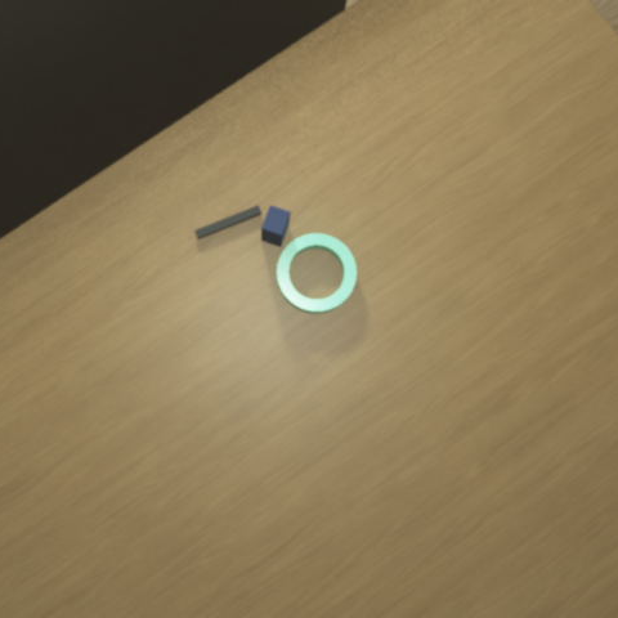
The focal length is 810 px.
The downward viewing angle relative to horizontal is 80 deg.
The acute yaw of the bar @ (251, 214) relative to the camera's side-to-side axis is 23 deg.
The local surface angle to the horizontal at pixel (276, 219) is 0 deg.
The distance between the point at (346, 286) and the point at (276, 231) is 12 cm.
